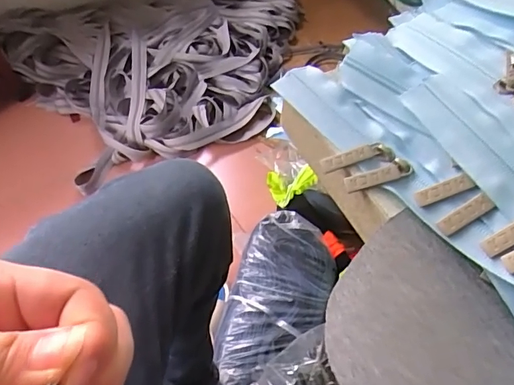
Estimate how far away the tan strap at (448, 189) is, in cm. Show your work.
Opposite edges: (415, 201), (471, 179)
Actual size ≈ 3.2 cm
Size in pixels = √((471 − 415)² + (201 − 179)²) = 60 px
Focal length ≈ 450 px
Depth = focal length × actual size ÷ size in pixels = 450 × 3.2 ÷ 60 = 24.0 cm
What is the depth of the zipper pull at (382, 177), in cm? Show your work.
Opposite edges: (345, 189), (410, 164)
Actual size ≈ 3.9 cm
Size in pixels = √((410 − 345)² + (189 − 164)²) = 70 px
Depth = focal length × actual size ÷ size in pixels = 450 × 3.9 ÷ 70 = 25.1 cm
